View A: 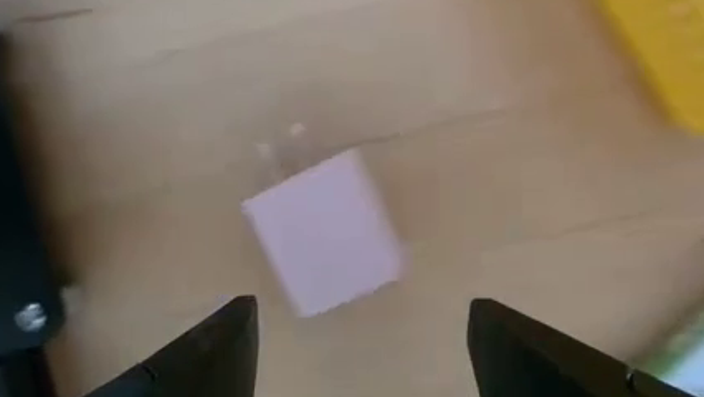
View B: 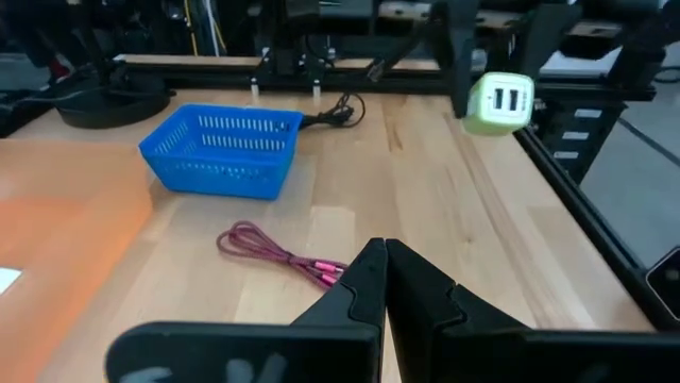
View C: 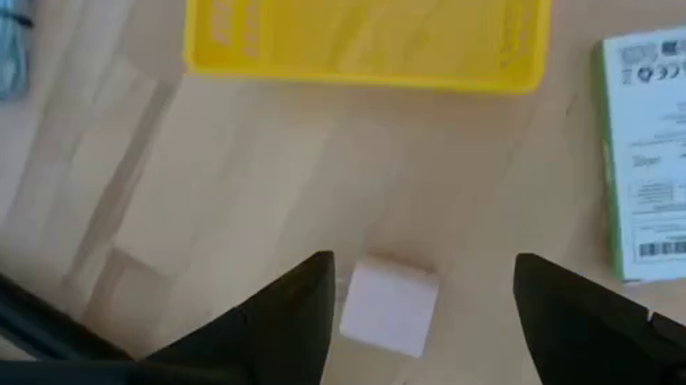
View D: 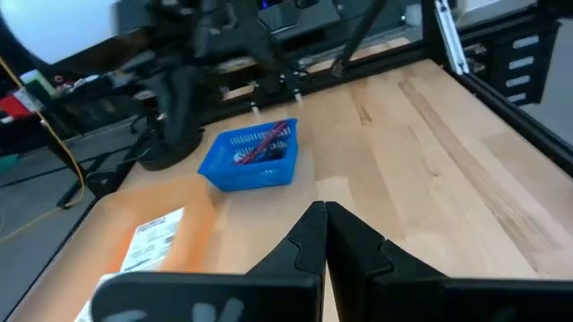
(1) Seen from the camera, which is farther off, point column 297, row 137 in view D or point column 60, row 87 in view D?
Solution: Point column 60, row 87 in view D is further away.
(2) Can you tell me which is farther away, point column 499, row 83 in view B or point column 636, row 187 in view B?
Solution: My answer is point column 636, row 187 in view B.
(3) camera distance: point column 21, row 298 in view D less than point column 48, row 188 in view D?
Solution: Yes.
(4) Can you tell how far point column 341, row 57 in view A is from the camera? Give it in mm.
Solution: I'd say 194 millimeters.
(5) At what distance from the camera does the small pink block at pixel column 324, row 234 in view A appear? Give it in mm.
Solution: The camera is 171 millimeters from the small pink block at pixel column 324, row 234 in view A.
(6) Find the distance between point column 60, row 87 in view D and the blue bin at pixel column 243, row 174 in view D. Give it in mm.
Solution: Roughly 2405 millimeters in a straight line.
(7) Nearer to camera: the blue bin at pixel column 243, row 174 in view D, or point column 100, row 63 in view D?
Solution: It's the blue bin at pixel column 243, row 174 in view D.
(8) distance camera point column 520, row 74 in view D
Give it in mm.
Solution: Point column 520, row 74 in view D sits about 638 millimeters away.
